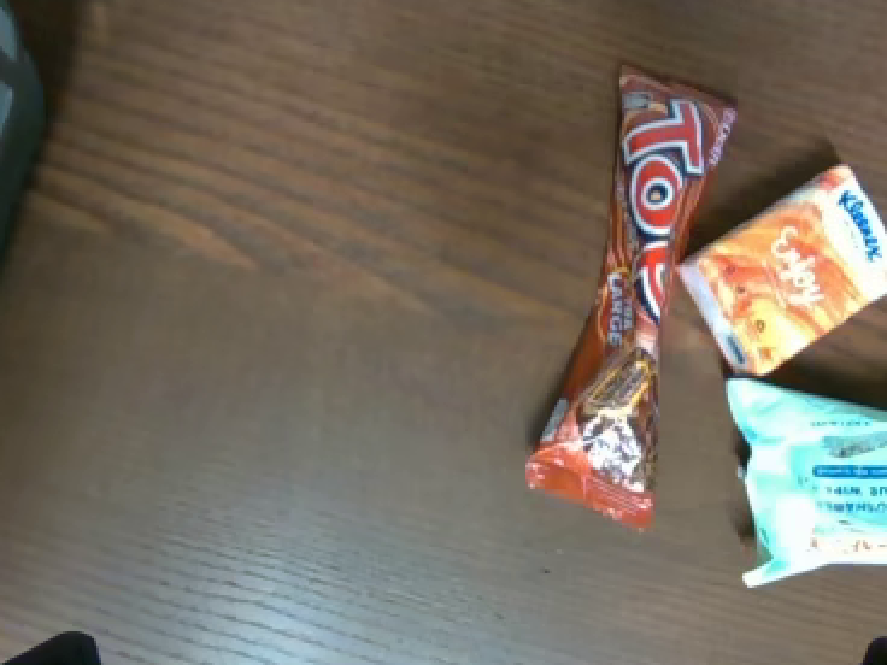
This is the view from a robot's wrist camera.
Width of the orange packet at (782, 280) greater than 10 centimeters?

no

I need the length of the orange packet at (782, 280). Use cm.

7.5 centimeters

